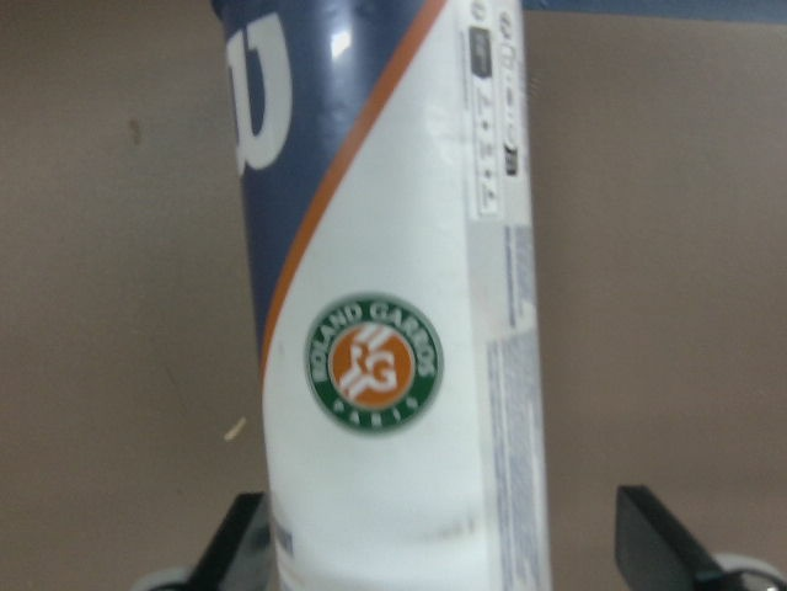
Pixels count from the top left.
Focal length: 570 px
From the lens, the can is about 9.5cm away.
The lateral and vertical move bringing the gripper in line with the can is 1.4cm left and 9.4cm up.
